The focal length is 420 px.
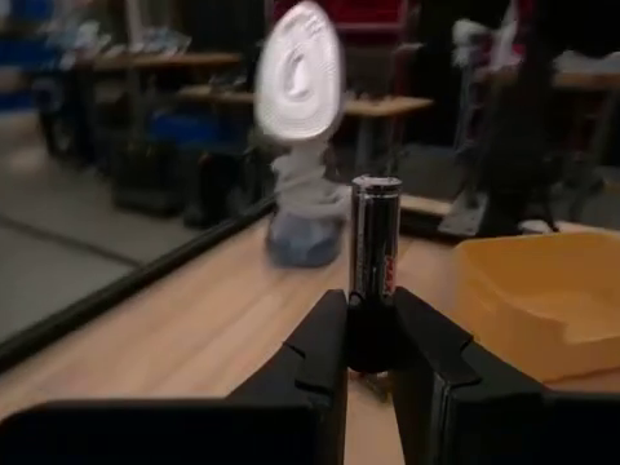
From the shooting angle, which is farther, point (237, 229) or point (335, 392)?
point (237, 229)

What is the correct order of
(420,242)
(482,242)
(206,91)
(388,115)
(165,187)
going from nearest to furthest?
(482,242) < (420,242) < (388,115) < (165,187) < (206,91)

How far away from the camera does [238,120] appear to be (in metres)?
3.371

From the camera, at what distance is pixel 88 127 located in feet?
12.315

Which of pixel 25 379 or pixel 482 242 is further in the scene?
pixel 482 242

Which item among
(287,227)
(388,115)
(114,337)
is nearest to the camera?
(114,337)

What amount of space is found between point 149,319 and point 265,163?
2290mm

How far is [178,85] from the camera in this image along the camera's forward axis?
140.22 inches

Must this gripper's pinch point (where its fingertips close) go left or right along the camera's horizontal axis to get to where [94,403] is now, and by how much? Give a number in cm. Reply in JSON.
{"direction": "left", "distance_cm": 3.1}

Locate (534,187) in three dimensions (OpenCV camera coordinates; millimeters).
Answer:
(291, -58, 535)

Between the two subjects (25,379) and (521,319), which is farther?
(25,379)

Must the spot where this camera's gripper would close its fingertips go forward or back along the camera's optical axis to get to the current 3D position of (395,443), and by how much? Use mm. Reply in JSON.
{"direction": "forward", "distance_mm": 195}

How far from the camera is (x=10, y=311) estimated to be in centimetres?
188.2

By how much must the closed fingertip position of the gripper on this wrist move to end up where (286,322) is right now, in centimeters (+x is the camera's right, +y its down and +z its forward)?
(-3.7, 7.4, 33.1)

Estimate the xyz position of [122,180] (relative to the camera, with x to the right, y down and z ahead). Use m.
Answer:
(-1.373, -0.382, 3.078)

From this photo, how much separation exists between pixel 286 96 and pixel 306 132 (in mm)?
46

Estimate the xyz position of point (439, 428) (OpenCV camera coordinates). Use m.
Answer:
(0.019, 0.029, 0.061)

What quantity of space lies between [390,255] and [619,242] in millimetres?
477

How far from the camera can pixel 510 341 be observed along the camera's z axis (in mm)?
350

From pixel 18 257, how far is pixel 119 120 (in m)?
1.842

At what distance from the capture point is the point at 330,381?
0.202 ft

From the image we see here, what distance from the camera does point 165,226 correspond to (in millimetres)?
2792

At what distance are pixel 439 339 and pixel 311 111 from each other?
42.1cm

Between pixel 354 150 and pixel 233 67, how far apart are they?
145.3cm

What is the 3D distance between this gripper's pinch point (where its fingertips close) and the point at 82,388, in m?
0.337

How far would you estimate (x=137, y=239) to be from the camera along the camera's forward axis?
2596 millimetres

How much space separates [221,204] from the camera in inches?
104.21
